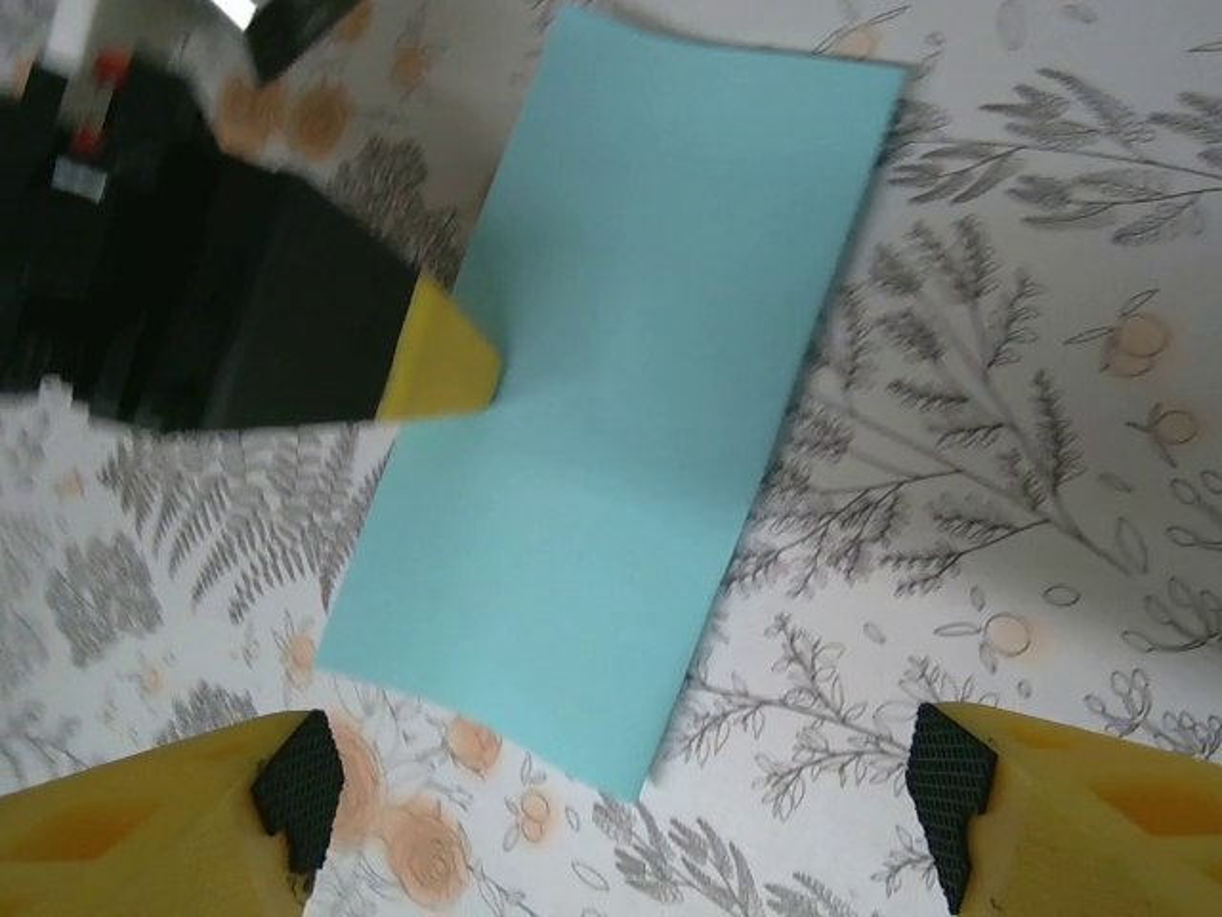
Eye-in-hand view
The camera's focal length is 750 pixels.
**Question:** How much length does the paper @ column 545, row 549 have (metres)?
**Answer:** 0.197 meters

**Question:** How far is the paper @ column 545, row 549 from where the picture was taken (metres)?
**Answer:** 0.204 meters

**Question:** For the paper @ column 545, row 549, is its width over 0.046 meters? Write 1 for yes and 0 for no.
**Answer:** 1

